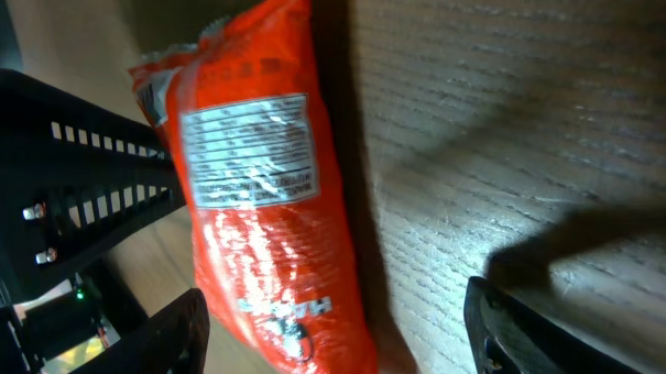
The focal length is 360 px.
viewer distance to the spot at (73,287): 430 mm
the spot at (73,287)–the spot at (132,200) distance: 382 mm
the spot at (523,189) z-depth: 85 mm
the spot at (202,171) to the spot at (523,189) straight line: 89 mm
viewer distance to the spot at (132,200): 151 mm
